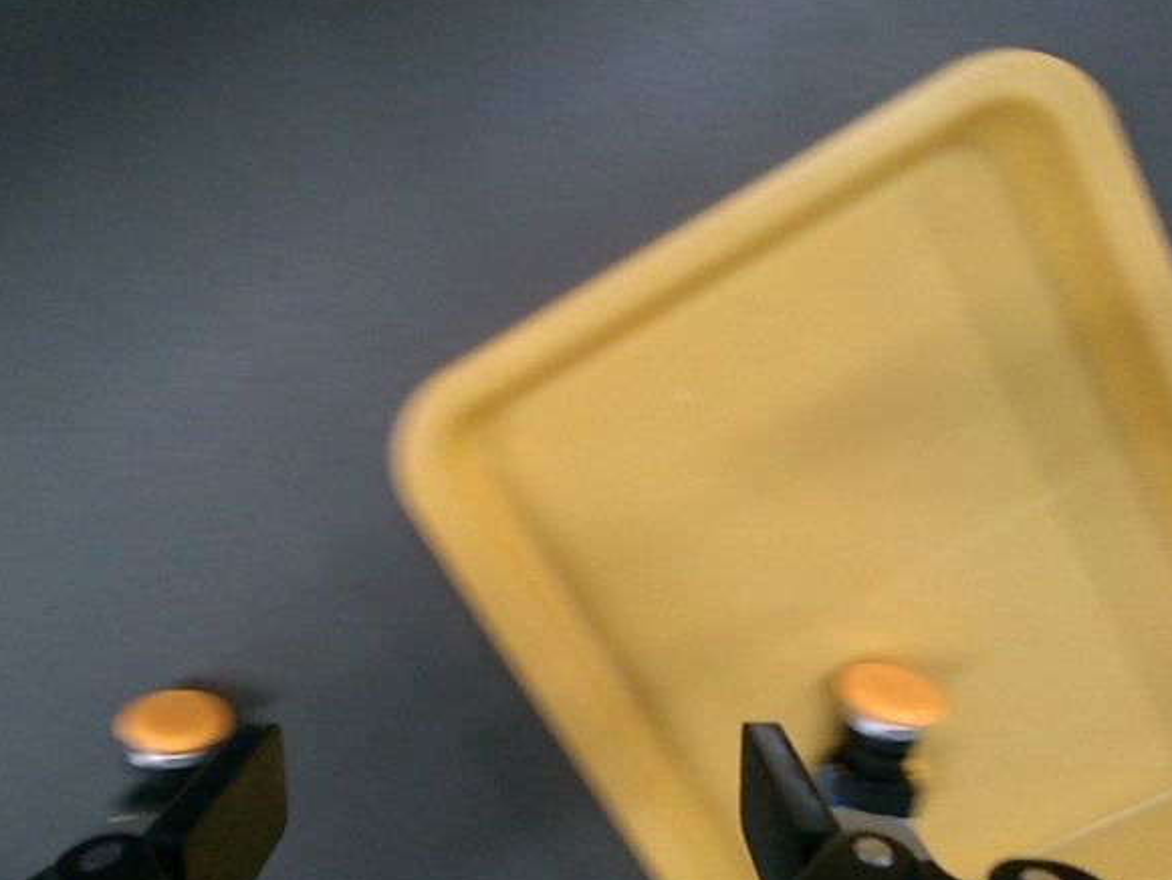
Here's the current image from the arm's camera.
Figure out the length of the orange-yellow button at (886,693).
Answer: ~4 cm
Looking at this photo, what's the depth of the yellow button at (168,723)?
Answer: ~32 cm
